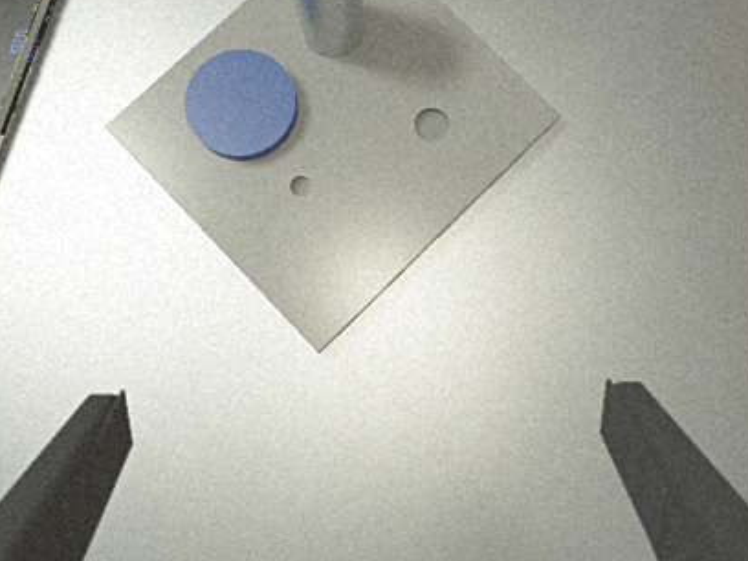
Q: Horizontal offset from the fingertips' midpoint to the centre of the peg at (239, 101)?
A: about 3.9 in
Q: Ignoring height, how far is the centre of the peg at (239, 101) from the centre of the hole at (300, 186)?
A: about 1.3 in
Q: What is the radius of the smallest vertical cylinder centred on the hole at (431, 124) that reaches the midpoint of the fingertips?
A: about 3.4 in
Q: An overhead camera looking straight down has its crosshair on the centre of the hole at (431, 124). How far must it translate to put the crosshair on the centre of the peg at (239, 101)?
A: about 2.5 in
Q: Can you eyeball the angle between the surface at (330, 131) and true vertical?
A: about 90°
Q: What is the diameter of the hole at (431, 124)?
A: about 0.5 in
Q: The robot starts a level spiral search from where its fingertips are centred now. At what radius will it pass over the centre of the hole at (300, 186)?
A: about 2.7 in
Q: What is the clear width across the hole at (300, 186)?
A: about 0.3 in
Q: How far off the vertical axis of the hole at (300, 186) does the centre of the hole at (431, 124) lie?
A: about 1.9 in
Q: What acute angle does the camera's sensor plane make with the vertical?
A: about 85°
